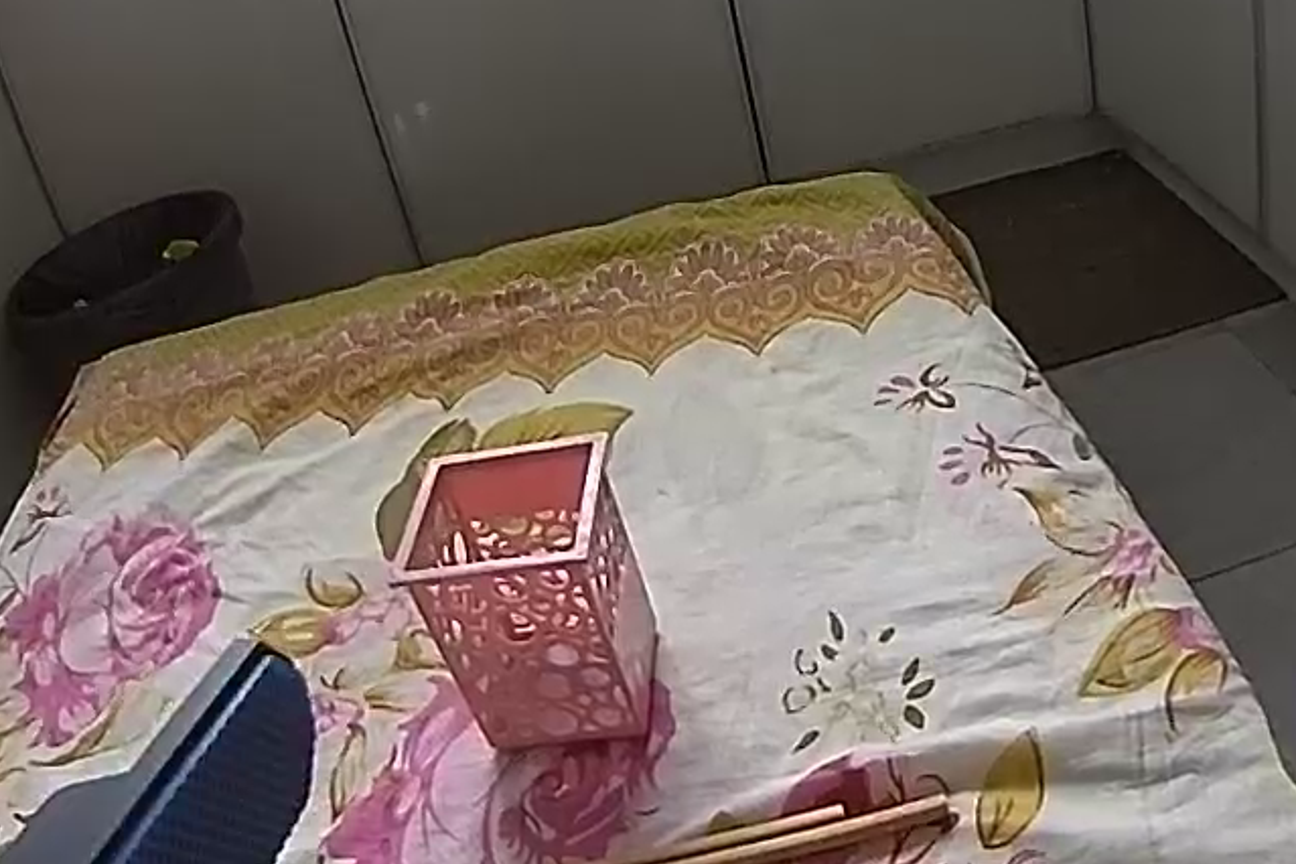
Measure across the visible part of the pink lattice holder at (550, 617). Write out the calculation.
Physical size ~ 12.2 cm
Opposite edges: (486, 450), (564, 740)
Size in pixels = sqrt((564 - 486)**2 + (740 - 450)**2) = 300 px
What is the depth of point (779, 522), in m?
0.583
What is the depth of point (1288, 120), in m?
1.030
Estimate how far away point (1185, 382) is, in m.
1.135
